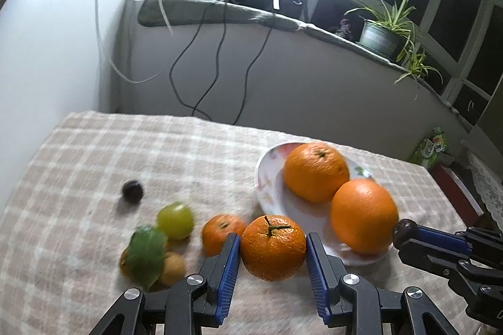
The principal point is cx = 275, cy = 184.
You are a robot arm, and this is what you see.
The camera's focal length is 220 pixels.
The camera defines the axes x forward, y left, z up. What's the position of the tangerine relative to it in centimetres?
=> 10.3, 0.0, -3.2
